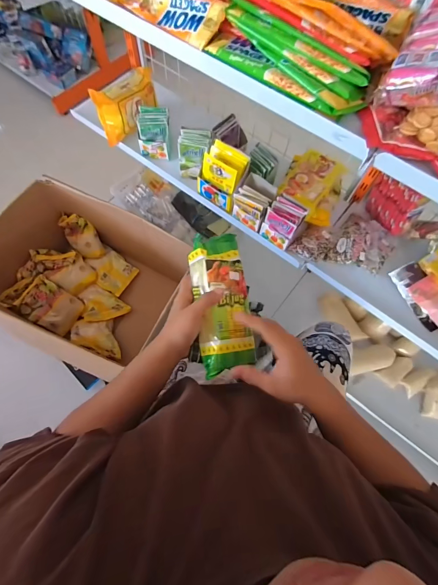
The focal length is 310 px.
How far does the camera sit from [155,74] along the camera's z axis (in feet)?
3.39

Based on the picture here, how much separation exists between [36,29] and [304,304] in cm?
183.9

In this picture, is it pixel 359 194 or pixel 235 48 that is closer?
pixel 235 48

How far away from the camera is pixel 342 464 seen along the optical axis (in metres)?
0.33

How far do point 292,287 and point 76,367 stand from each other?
2.854ft

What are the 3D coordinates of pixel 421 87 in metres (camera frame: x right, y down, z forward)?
(0.266, -0.269, 0.403)

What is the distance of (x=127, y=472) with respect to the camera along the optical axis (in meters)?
0.23

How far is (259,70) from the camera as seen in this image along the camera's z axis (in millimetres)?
500

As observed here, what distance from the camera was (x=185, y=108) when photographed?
106.5cm

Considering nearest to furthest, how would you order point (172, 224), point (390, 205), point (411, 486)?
point (411, 486), point (390, 205), point (172, 224)

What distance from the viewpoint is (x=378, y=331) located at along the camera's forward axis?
3.643 feet

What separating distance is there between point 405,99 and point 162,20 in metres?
0.45

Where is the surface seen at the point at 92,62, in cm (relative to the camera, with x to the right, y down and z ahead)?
(-67.3, -122.3, 163.0)

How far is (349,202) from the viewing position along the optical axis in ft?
2.92

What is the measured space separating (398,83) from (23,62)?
1949 millimetres

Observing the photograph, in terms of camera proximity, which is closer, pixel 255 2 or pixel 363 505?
pixel 363 505

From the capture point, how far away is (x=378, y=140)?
440 mm

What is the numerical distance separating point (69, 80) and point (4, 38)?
474mm

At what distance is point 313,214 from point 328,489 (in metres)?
0.65

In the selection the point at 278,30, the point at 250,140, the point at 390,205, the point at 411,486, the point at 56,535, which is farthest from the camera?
the point at 250,140

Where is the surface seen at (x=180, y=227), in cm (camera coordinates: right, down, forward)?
(-14.6, -24.5, 115.7)

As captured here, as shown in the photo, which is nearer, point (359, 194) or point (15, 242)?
point (359, 194)

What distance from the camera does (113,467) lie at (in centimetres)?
23.7
